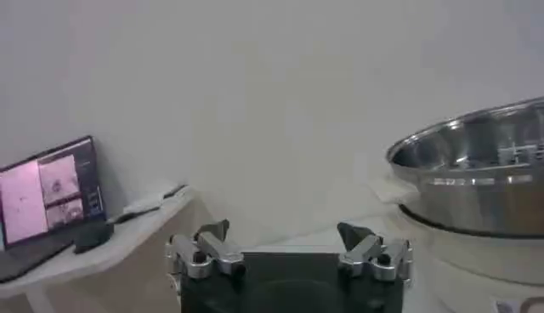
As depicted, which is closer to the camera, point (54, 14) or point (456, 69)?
point (456, 69)

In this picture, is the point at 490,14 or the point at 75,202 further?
the point at 75,202

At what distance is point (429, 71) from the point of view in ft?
2.07

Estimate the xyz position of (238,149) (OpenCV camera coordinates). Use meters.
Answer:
(-0.085, -0.021, 0.758)

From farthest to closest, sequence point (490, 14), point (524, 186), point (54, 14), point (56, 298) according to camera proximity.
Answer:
point (56, 298) > point (54, 14) > point (490, 14) > point (524, 186)

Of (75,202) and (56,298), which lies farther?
(56,298)

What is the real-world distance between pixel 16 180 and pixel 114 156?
12.90 inches

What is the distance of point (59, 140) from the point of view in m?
0.85

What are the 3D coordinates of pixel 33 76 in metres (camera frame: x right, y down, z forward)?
(-0.704, -0.238, 0.828)

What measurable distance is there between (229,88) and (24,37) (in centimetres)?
63.7

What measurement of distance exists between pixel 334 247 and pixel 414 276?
20.1 centimetres

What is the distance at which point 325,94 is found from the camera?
68.7 centimetres

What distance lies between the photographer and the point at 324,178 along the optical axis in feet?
2.40

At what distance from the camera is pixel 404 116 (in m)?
0.66

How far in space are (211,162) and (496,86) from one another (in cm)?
70.1

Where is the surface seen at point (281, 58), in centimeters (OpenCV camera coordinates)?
(2.9, -24.3, 69.0)

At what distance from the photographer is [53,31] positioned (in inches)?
31.16

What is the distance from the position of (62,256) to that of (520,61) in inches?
40.96

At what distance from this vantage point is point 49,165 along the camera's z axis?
2.736 ft

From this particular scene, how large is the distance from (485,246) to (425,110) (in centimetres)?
43.4

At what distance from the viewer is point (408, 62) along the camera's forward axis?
0.64 metres

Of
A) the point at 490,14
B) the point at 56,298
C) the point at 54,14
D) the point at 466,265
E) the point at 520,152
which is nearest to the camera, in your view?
the point at 466,265

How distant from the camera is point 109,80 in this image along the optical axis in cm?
78.9
